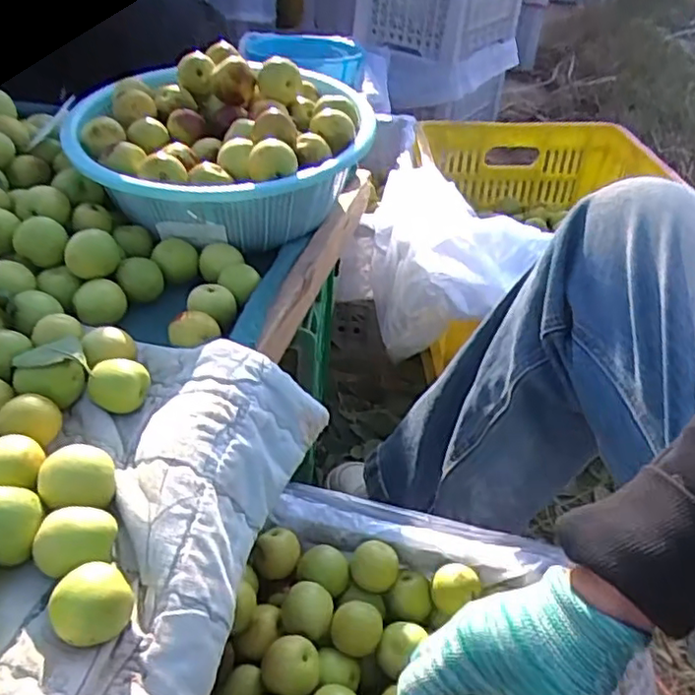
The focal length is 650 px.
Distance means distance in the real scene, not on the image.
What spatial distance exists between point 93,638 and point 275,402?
168mm

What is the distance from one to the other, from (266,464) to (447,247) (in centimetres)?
37.6

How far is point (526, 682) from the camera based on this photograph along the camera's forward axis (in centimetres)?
31.2

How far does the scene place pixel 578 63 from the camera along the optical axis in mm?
2070

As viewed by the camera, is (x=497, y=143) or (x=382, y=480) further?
(x=497, y=143)

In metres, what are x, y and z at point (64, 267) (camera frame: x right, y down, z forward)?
(-0.211, -0.060, 0.486)

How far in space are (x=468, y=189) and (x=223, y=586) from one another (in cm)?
98.1

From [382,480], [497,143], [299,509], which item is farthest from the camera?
[497,143]

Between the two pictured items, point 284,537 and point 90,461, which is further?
point 284,537

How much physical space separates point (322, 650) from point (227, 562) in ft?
0.506

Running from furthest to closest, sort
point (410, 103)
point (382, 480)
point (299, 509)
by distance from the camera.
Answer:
point (410, 103) > point (382, 480) > point (299, 509)

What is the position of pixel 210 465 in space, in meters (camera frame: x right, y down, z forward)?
(-0.077, 0.066, 0.363)

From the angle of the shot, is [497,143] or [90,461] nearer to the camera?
[90,461]

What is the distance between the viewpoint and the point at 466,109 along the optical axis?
165.5 cm

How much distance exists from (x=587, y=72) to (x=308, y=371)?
191.2 centimetres

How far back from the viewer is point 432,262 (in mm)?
690

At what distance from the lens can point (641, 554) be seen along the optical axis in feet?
0.989

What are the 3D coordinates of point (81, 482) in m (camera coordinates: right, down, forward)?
(-0.139, 0.071, 0.340)

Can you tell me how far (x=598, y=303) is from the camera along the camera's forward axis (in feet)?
1.523

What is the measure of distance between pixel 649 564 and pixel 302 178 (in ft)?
1.145

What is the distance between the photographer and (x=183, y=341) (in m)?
0.452

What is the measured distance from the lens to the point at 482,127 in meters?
1.110

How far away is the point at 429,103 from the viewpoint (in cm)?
156.6
